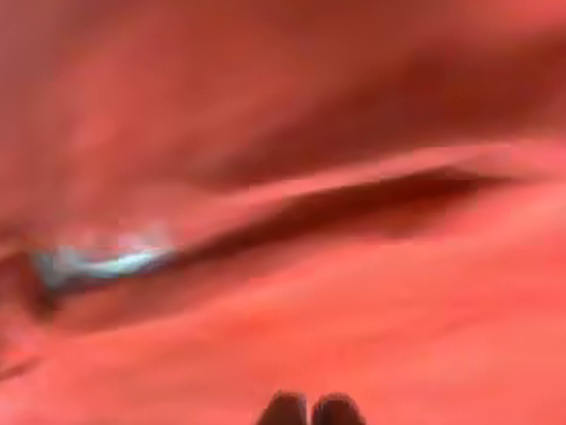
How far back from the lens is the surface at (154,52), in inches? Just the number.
7.7
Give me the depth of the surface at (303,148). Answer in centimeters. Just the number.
17.7
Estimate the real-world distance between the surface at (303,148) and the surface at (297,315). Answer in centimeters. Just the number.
5.4
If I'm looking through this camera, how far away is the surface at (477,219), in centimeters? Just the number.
15.4
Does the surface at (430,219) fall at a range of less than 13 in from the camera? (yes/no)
Yes
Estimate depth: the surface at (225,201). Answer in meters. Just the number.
0.196
